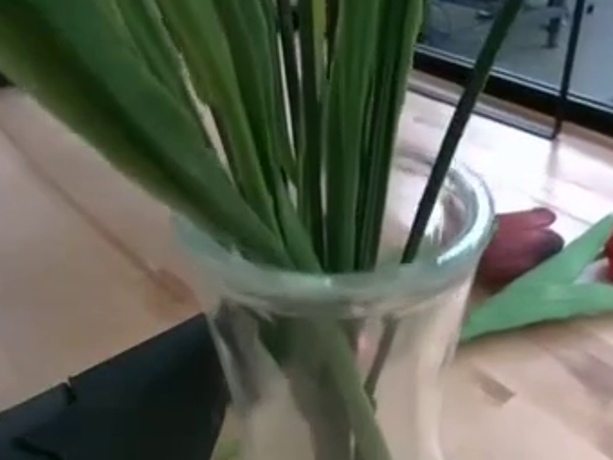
<question>Who is nearer to the camera, the spot at (592, 323) or the spot at (460, 27)?
A. the spot at (592, 323)
B. the spot at (460, 27)</question>
<answer>A</answer>
<question>Camera-to-spot at (536, 316) range?
A. 9.3cm
B. 15.4cm
C. 25.5cm</question>
<answer>C</answer>
<question>Tell me the distance between the camera and the spot at (186, 388).
A. 13.5cm
B. 8.9cm
C. 5.8cm</question>
<answer>B</answer>
<question>What's the depth of the spot at (175, 415) in this frame?
A. 13.3cm
B. 8.6cm</question>
<answer>B</answer>
<question>Depth of the spot at (467, 394) from the viewer?
A. 23.2cm
B. 12.9cm</question>
<answer>A</answer>
<question>Please tell me the depth of the spot at (94, 230) as seen from the camera.
A. 21.9cm
B. 35.3cm
C. 56.9cm
D. 13.6cm</question>
<answer>B</answer>
